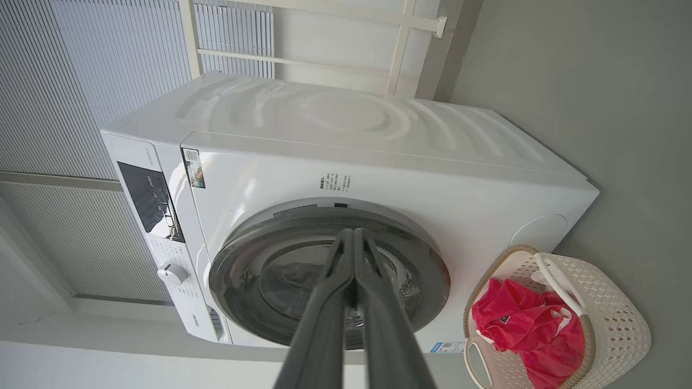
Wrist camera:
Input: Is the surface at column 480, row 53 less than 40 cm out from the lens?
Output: no
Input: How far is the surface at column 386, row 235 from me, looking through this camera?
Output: 43.2 cm
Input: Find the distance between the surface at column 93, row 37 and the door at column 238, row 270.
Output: 113.2 cm
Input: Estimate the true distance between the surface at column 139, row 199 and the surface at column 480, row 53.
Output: 102.2 cm
